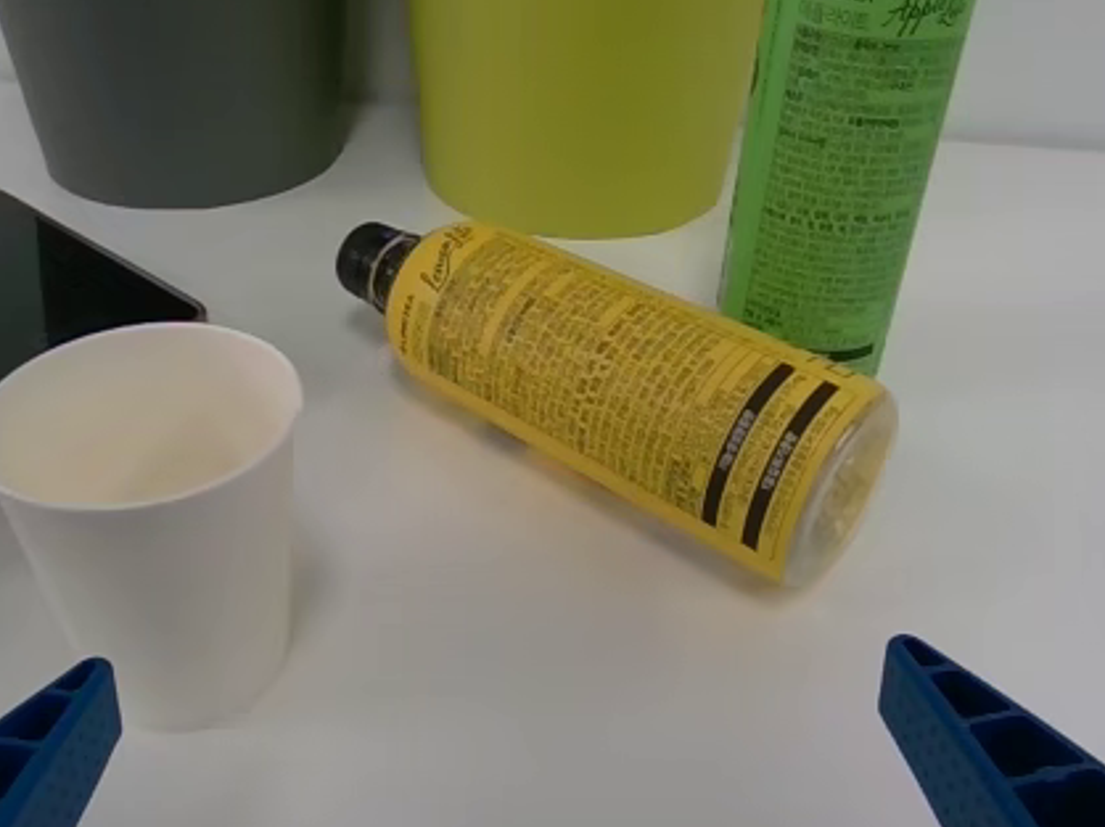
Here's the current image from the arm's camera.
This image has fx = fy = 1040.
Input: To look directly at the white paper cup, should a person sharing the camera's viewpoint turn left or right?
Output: Left
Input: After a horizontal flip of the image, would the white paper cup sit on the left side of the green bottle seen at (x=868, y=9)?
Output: No
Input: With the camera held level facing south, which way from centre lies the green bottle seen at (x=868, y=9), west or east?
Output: West
